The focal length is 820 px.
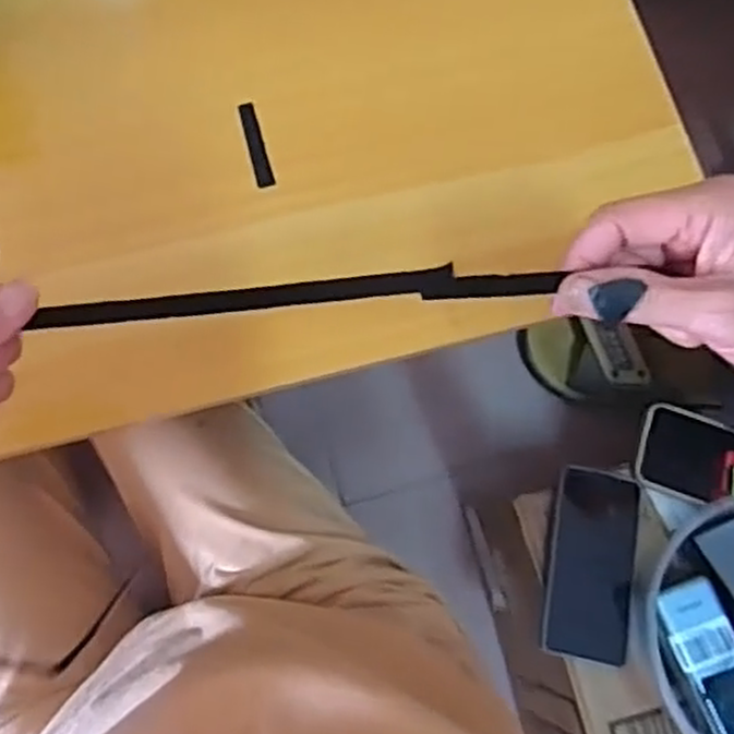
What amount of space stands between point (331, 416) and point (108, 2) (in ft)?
1.759

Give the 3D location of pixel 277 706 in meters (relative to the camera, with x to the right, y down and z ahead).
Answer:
(-0.039, 0.138, 0.341)

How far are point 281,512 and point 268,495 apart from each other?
0.044 ft

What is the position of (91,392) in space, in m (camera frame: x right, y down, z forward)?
(-0.159, 0.014, 0.452)

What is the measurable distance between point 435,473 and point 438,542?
0.076 m

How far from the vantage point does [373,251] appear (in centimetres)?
47.3

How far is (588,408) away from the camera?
3.242ft

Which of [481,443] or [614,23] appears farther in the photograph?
[481,443]

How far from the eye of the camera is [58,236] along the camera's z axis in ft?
1.487

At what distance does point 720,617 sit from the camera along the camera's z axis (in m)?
0.741

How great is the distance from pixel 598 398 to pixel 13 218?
0.712m

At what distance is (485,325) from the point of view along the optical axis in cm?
47.4

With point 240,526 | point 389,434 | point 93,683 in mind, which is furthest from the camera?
point 389,434

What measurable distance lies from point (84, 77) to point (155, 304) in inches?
11.39

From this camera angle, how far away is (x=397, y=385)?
95.7 centimetres

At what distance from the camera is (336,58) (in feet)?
1.701

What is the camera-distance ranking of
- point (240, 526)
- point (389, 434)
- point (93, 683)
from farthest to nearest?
1. point (389, 434)
2. point (240, 526)
3. point (93, 683)

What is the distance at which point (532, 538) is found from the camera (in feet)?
2.588

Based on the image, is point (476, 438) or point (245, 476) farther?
point (476, 438)

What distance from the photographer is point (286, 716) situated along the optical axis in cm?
33.4

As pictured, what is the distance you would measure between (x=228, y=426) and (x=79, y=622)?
0.158 m

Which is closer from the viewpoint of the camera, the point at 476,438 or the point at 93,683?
the point at 93,683

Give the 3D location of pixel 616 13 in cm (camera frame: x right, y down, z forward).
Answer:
(14.9, -21.8, 51.9)
